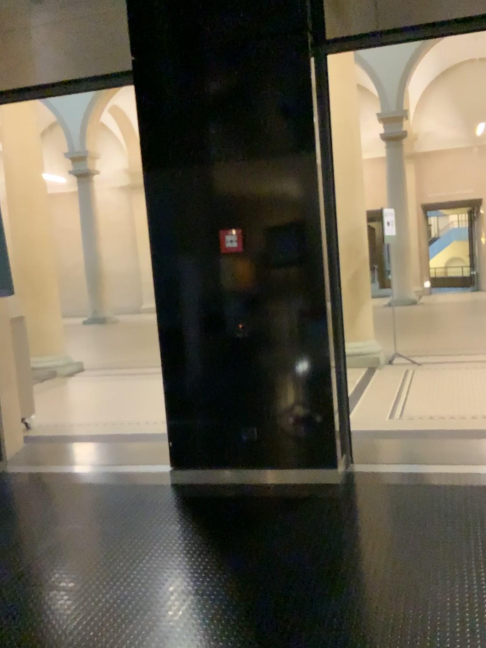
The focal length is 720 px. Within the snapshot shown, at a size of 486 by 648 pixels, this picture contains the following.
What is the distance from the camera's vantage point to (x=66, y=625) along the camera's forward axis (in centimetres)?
289

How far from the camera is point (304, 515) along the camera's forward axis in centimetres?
378

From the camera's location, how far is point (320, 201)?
4.22 meters

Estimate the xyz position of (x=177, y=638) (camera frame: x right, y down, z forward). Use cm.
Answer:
(-25, 120, 274)

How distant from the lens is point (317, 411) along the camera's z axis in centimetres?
422

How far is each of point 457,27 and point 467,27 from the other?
0.19 ft

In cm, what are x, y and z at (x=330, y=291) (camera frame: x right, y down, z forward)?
(51, -19, 412)

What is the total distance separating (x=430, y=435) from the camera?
4.90 metres

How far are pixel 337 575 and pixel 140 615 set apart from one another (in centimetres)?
84

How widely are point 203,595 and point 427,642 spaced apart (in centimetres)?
97

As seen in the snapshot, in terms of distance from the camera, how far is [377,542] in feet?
11.1

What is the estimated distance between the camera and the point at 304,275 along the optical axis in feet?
13.6

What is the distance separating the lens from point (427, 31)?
417 cm

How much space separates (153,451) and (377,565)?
2.16m

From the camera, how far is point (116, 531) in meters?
3.78

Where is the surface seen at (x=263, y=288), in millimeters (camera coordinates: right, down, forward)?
(124, -210, 4210)
